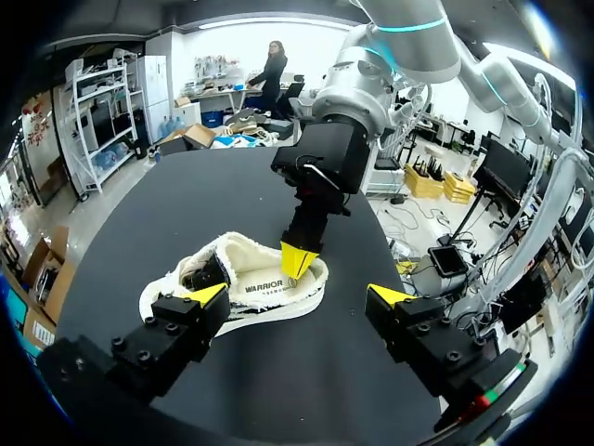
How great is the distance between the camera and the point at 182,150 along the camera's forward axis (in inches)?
45.41

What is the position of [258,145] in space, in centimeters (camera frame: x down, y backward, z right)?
(-45.0, -113.2, -24.9)

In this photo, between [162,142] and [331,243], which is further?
[162,142]

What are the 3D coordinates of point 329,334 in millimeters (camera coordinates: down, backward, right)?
(151, -223, 40)

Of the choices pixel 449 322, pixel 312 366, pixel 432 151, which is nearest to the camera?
pixel 449 322

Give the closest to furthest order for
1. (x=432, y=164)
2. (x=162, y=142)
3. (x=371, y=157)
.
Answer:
(x=162, y=142) → (x=371, y=157) → (x=432, y=164)

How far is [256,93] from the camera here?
141.79 inches

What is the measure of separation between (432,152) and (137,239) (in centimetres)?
310.2

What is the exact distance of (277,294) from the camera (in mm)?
238

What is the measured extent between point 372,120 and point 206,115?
4.291 meters

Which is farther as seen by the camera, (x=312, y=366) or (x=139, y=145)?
(x=139, y=145)

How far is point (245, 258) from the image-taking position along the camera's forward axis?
22.5 centimetres

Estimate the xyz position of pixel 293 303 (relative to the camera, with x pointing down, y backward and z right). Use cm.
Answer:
(10.0, -21.8, -0.6)

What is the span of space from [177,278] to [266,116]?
136.3 cm

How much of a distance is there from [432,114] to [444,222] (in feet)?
13.685

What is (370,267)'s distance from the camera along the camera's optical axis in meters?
0.309

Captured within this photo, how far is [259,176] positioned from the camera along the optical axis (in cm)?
50.7

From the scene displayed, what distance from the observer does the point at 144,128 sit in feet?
8.110

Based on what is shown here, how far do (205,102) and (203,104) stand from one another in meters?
0.062

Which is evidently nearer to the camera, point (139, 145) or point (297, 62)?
point (139, 145)

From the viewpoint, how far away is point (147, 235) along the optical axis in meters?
0.318

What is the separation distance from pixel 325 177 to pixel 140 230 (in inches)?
15.75

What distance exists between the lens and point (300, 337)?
0.218 meters
